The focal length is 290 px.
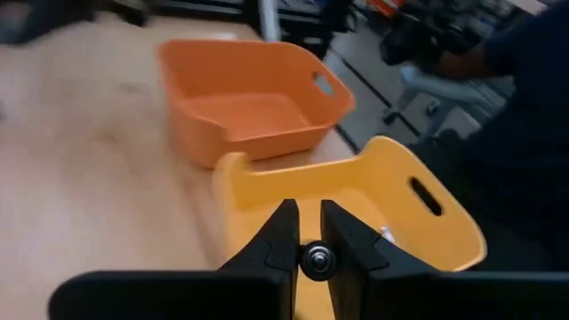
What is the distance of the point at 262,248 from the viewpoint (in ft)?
0.219

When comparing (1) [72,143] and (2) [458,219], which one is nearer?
(2) [458,219]

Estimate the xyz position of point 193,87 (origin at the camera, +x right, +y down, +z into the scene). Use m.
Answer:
(-0.119, -0.096, 0.366)

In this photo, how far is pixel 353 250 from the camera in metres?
0.067

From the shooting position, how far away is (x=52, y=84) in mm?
335

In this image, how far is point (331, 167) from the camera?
0.301m

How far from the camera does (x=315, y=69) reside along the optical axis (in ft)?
1.275

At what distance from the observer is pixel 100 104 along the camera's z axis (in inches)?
13.20

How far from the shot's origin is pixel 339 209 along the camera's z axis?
9.6 cm

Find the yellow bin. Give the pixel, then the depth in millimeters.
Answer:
[356, 204], 333 millimeters

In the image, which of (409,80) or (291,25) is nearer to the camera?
(291,25)

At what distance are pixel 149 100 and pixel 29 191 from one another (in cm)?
16.8

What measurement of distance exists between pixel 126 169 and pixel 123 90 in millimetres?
134

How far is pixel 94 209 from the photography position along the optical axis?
0.248 m

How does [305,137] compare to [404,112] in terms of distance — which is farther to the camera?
[404,112]

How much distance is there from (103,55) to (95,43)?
0.115 feet

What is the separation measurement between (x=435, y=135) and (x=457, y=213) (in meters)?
0.943

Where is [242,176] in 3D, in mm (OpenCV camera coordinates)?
(-38, 12, 248)
